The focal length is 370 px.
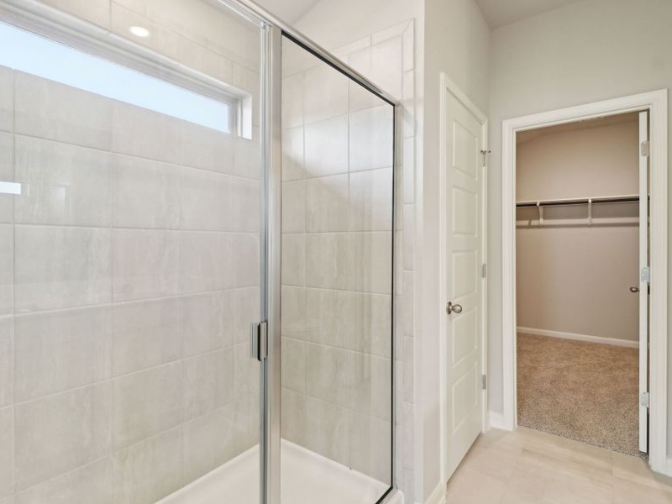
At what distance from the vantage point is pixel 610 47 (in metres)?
2.19

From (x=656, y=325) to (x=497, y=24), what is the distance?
211cm

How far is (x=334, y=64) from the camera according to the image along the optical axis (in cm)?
144

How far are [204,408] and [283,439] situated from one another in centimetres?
46

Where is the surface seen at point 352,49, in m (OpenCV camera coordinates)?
(0.08, -1.02, 1.88)

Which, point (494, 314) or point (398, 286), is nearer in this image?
point (398, 286)

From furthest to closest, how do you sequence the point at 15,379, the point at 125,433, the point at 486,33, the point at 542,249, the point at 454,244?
the point at 542,249
the point at 486,33
the point at 454,244
the point at 125,433
the point at 15,379

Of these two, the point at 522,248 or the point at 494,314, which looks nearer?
the point at 494,314

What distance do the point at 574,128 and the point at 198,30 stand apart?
4.66 metres

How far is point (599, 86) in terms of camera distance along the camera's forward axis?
2.22 m

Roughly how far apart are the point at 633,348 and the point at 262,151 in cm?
501

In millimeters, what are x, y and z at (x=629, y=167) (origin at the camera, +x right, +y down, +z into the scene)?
(3362, -967, 4227)

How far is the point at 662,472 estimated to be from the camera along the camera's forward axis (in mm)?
2020

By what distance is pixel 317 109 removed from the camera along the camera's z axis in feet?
4.87

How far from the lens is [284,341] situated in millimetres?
1276

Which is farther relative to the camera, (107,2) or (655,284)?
(655,284)

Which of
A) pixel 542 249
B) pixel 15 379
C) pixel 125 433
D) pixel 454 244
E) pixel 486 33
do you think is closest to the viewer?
pixel 15 379

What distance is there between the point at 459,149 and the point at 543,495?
186cm

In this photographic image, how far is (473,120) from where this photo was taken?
229 centimetres

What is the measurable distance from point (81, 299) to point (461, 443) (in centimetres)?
206

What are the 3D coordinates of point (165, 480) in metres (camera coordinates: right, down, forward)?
(-0.70, 0.93, 1.54)

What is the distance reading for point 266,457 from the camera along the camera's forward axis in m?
1.22

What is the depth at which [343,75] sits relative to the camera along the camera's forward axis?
1537mm
